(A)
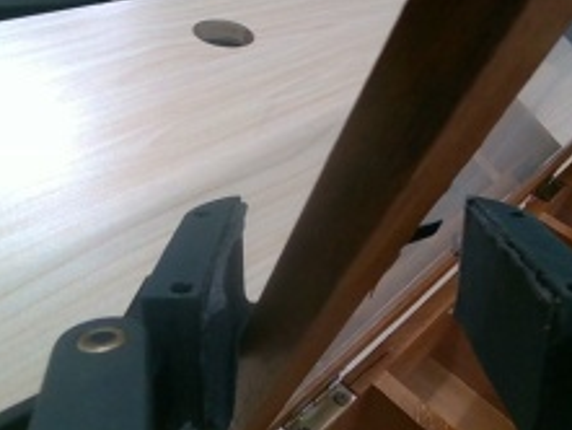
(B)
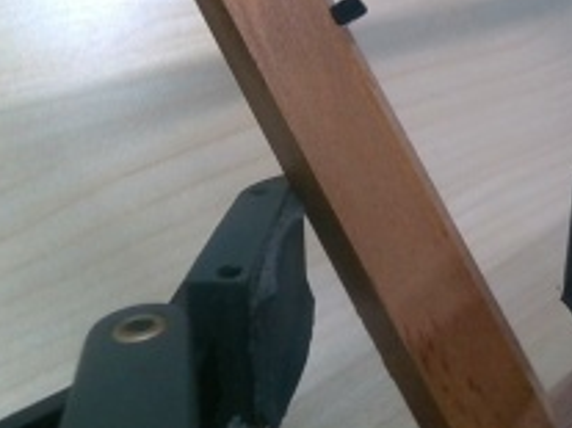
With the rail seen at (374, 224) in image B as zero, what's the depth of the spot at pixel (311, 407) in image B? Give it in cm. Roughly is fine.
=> 5
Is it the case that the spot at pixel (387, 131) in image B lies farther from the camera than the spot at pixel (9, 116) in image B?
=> No.
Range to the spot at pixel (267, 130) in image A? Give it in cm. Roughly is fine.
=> 36
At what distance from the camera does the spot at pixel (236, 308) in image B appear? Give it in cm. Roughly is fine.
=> 7
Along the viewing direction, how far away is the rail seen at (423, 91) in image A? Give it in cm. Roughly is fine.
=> 5
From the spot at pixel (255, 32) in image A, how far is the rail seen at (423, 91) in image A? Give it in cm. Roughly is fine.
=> 44
